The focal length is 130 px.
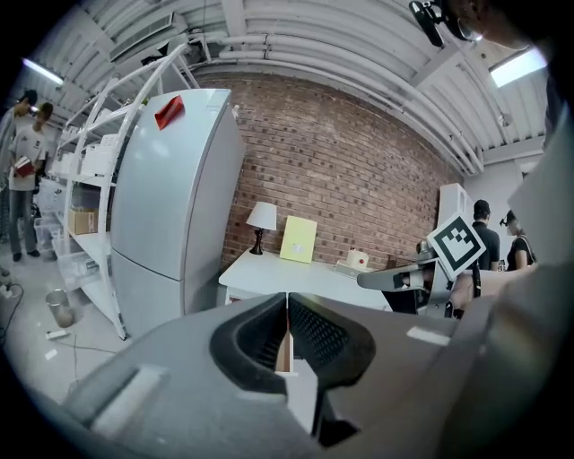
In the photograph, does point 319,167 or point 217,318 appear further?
point 319,167

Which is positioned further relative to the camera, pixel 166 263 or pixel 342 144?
pixel 342 144

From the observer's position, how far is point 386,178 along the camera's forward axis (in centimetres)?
109.3

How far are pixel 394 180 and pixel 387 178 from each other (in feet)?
0.290

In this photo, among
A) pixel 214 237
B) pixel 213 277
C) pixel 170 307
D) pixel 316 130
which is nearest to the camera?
pixel 170 307

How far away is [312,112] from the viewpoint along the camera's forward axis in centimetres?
99.4

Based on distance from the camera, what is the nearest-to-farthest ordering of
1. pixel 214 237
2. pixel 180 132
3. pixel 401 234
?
pixel 180 132 < pixel 214 237 < pixel 401 234

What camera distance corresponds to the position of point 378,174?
108.3 cm

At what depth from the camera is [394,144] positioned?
1076 mm

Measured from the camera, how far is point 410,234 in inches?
45.72

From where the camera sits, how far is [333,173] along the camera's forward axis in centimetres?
105.1

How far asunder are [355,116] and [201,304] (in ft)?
6.598

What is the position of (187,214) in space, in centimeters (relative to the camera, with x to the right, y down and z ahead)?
(-37.1, -5.6, 44.0)

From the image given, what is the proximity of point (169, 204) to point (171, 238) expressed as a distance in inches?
5.11

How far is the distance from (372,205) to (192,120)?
54.15 inches

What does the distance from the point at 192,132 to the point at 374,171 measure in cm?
137.6

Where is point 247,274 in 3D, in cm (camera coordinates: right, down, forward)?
(-17.6, 20.5, 58.1)

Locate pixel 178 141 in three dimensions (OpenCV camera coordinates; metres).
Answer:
(-0.426, -0.349, 0.392)

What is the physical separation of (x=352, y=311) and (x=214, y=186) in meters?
0.732

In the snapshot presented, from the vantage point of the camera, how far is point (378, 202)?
1.101 metres

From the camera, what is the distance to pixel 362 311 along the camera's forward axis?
0.223 ft

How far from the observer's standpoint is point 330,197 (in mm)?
1063

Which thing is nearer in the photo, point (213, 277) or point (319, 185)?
point (213, 277)
